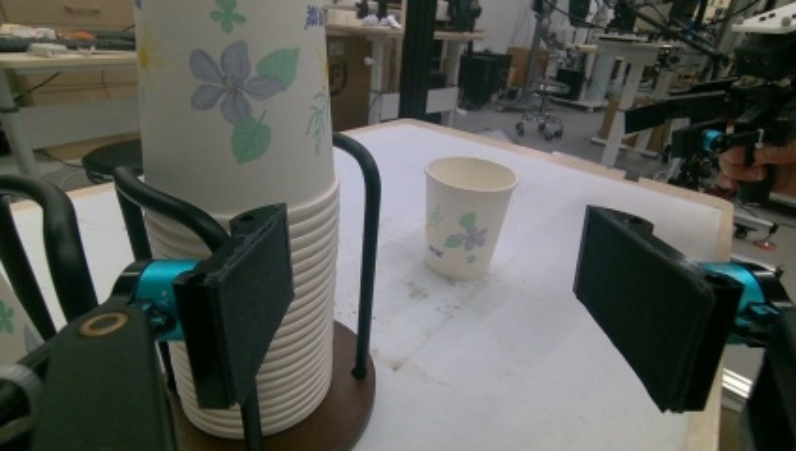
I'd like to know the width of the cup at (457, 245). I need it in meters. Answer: That'd be about 0.055 m.
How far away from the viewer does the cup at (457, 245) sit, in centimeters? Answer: Depth: 30.2 cm.
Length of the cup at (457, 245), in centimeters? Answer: Somewhere around 10.0 cm.
